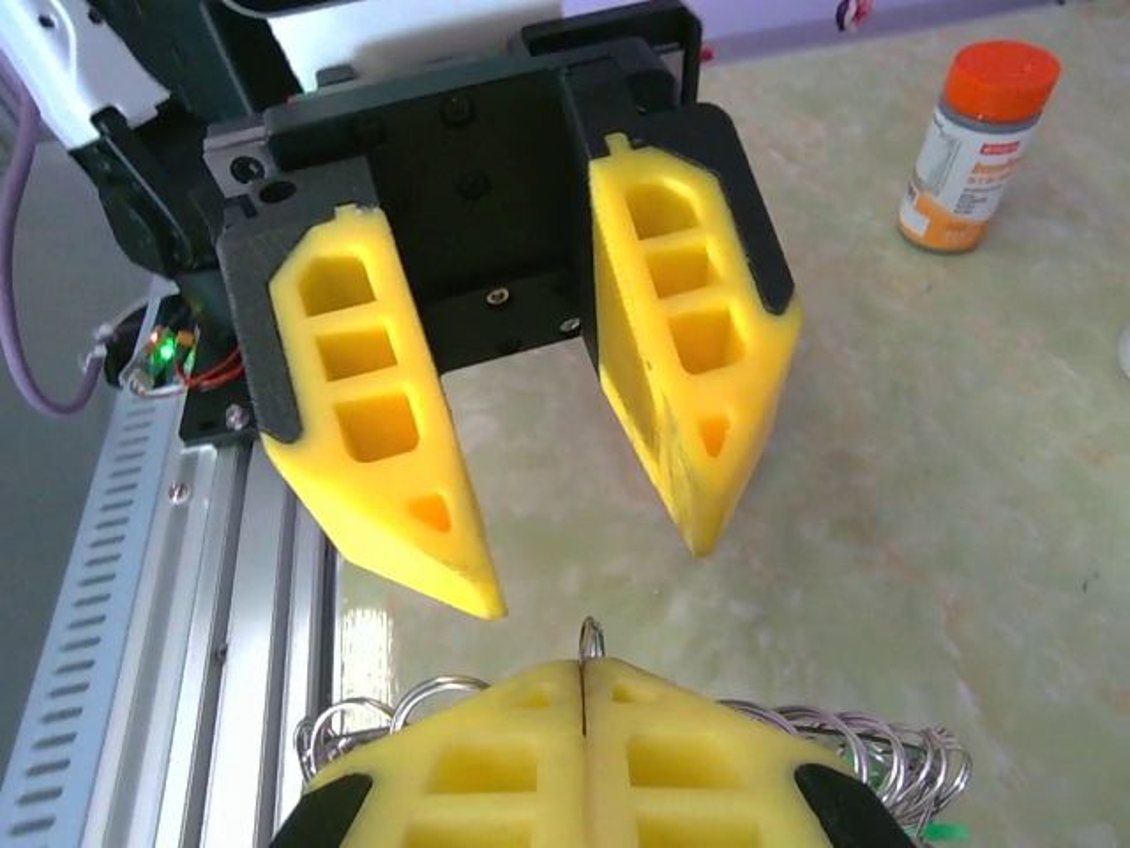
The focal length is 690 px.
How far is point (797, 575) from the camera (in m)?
0.314
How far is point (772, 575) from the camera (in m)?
0.315
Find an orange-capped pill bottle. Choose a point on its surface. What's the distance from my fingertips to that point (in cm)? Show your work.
Where the fingertips would meet: pixel (582, 694), depth: about 9.3 cm
Orange-capped pill bottle: pixel (1001, 80), depth: about 35.1 cm
Ahead = object depth - fingertip depth = 35.1 - 9.3 = 25.8 cm
Right of the fingertips: about 22.2 cm
Down from the fingertips: about -21.5 cm
Total distance = sqrt(ahead^2 + right^2 + down^2) = sqrt(25.8^2 + 22.2^2 + (-21.5)^2) = 40.3 cm
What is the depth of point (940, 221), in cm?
41.3
